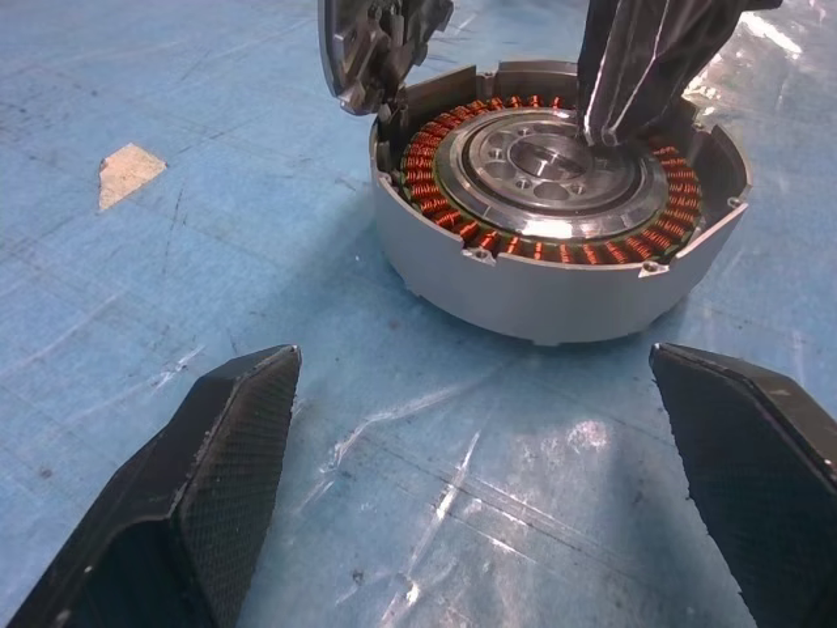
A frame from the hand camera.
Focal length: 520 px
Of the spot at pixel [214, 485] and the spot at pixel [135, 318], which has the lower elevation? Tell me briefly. The spot at pixel [135, 318] is lower.
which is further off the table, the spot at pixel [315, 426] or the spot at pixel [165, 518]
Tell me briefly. The spot at pixel [165, 518] is higher.
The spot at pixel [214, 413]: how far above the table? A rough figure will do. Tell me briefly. Its height is 4 centimetres.
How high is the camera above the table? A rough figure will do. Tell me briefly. The camera is at 10 centimetres.
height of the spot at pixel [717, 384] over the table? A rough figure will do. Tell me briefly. Its height is 4 centimetres.
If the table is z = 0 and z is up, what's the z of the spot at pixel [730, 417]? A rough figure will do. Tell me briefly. Its height is 4 centimetres.
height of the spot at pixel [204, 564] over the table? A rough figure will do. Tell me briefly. Its height is 4 centimetres.
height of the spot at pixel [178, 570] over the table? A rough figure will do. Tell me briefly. Its height is 4 centimetres.
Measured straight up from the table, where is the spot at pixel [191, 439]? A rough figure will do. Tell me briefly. It's 4 centimetres up.
